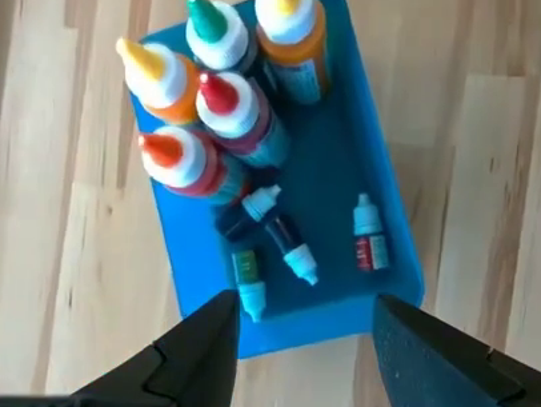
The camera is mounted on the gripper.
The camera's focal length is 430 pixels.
Which lateral direction should the small vial at pixel <371, 244> be displaced in so that it is horizontally centred in the frame, the camera remaining stationary?
Answer: left
is the blue tub at pixel <317, 314> left of my fingertips? Yes or no?
Answer: No
Judging by the camera view, is the orange bottle at pixel <303, 18> farther away than 6 centimetres from the gripper's fingertips, straight-line? Yes or no?
Answer: Yes
